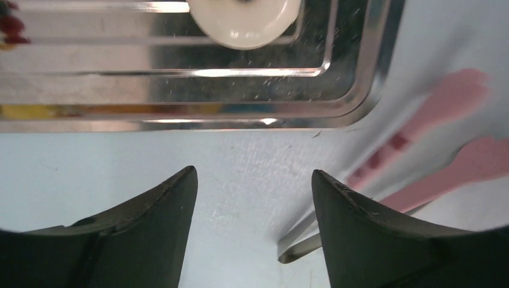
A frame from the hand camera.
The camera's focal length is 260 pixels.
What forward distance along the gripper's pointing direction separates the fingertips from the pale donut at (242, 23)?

In the pointing direction, the distance still to close between the jaws and the pale donut at (242, 23) is 7.3 cm.

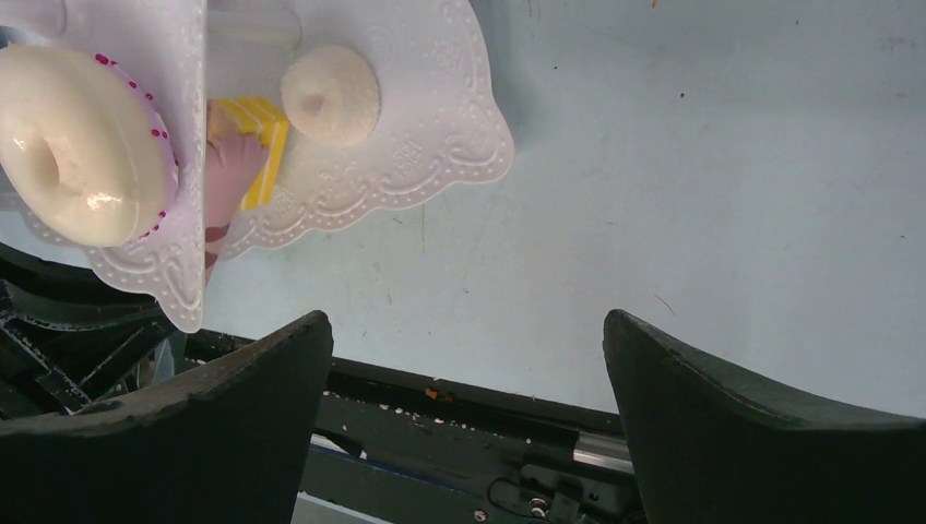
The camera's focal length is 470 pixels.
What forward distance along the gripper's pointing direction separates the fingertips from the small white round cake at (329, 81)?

In the pointing direction, the distance still to close between the jaws and the small white round cake at (329, 81) is 16.2 cm.

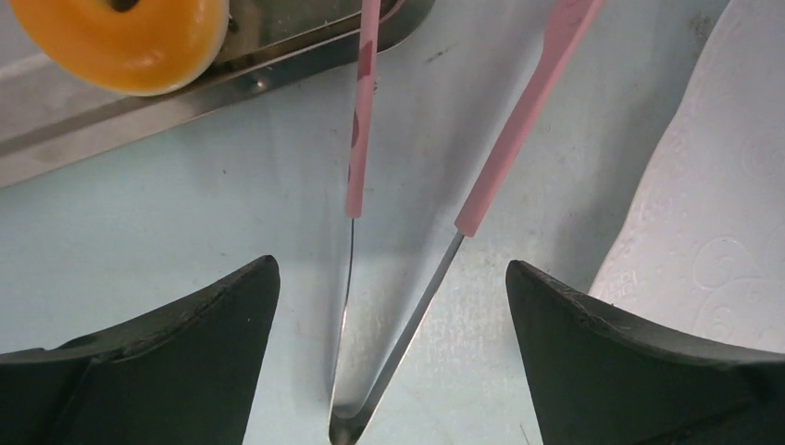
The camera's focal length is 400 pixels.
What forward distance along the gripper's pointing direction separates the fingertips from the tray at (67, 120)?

In the pointing direction, the distance still to close between the jaws and the tray at (67, 120) is 5.6 cm.

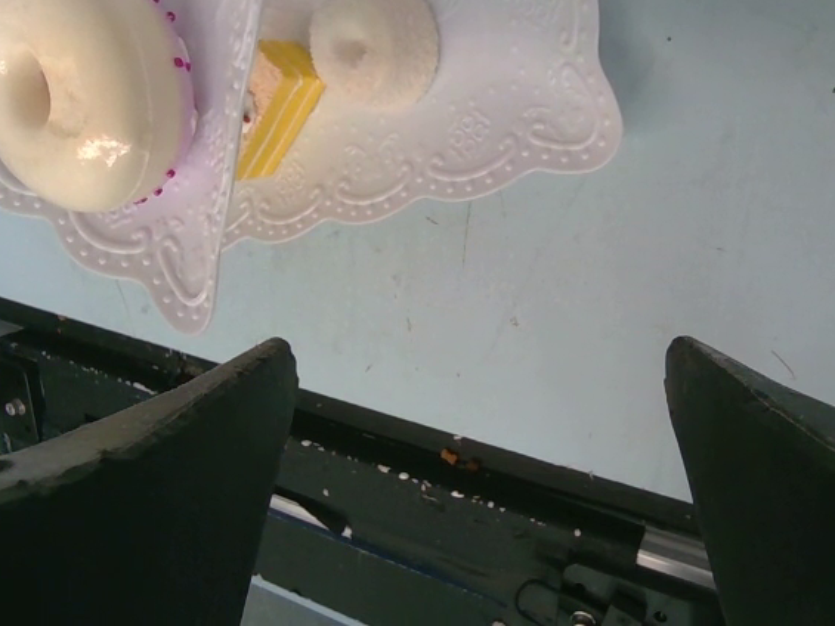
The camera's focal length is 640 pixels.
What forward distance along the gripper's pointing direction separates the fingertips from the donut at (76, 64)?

In the pointing direction, the distance still to close between the jaws and the donut at (76, 64) is 4.8 cm.

